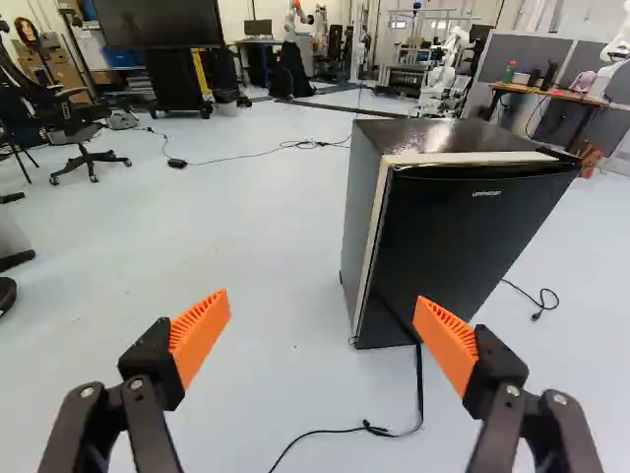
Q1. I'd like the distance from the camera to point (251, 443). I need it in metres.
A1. 0.74

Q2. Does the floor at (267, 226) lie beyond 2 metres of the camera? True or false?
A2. False

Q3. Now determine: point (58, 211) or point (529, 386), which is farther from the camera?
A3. point (58, 211)

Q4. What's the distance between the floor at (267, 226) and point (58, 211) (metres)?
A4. 1.64

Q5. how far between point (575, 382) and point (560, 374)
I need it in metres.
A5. 0.06

